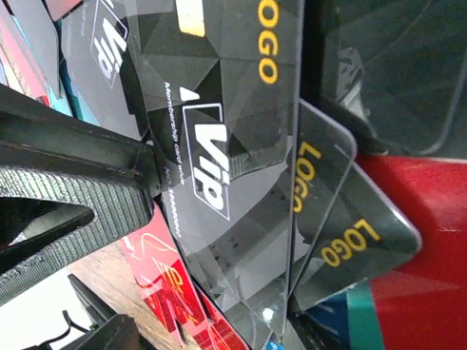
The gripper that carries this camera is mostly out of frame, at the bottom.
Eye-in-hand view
1. how much to move the arm left or right and up or down so it lines up with the black VIP card at (367, 238)
Measure in centimetres.
2.5 cm to the right, 4.1 cm up
